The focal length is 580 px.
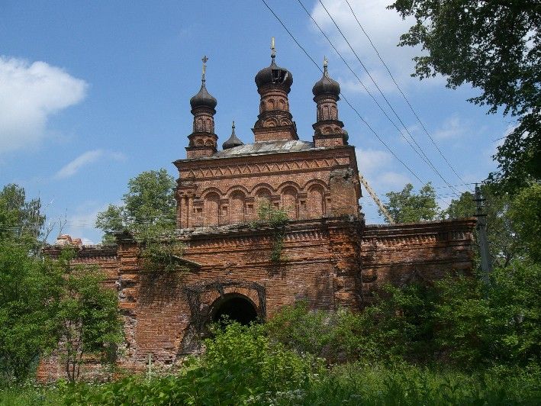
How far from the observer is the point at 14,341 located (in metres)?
14.0

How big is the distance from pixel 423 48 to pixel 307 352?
292 inches

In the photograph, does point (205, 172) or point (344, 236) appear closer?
point (344, 236)

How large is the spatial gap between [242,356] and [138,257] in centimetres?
721

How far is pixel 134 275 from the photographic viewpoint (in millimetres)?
16471

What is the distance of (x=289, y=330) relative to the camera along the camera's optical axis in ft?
47.1

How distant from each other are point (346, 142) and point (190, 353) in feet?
67.1

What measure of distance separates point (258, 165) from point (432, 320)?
16.7m

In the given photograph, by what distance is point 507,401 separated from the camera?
654cm

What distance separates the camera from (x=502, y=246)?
35.7 meters

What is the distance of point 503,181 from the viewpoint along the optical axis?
1178cm

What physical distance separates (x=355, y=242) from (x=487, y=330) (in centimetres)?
423

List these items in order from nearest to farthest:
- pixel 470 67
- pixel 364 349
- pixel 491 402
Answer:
pixel 491 402, pixel 470 67, pixel 364 349

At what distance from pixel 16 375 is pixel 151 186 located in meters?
25.3

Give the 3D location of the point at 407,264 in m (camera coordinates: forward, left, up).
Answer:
(18.43, -4.35, -1.94)

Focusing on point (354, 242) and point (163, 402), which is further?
point (354, 242)

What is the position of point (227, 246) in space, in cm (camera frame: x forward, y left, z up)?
(1625, 119, -122)

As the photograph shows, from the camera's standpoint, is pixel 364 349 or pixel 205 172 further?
pixel 205 172

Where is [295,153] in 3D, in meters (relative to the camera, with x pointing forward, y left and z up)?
(30.00, -1.30, 2.57)

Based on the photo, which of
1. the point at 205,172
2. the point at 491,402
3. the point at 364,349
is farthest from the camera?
the point at 205,172

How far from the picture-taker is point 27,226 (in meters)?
40.0

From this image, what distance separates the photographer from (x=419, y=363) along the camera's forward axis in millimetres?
14670

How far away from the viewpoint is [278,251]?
15.7 m
